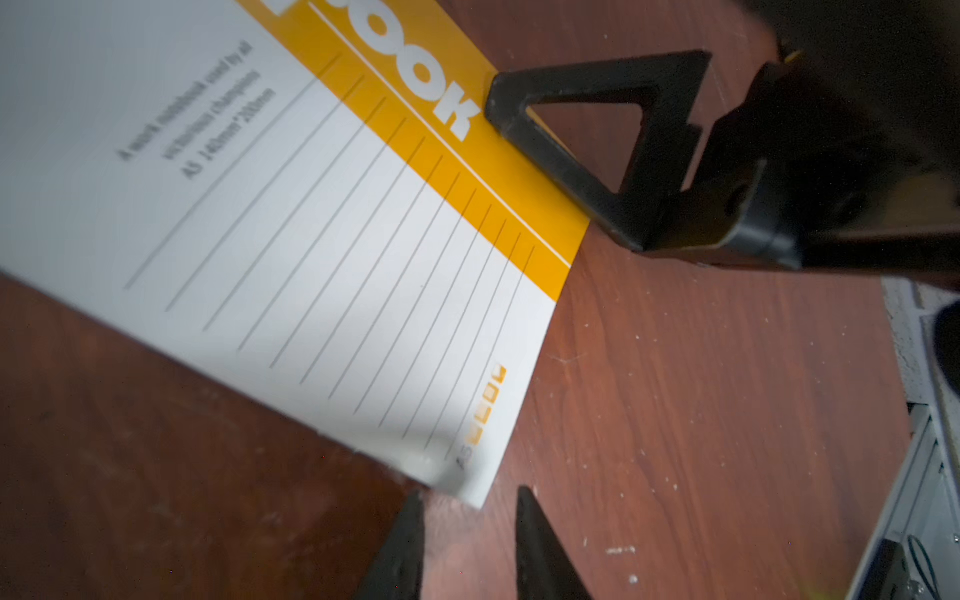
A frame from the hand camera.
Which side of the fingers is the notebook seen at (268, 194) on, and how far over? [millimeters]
left: 57

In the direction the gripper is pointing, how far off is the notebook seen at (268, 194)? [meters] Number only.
0.036

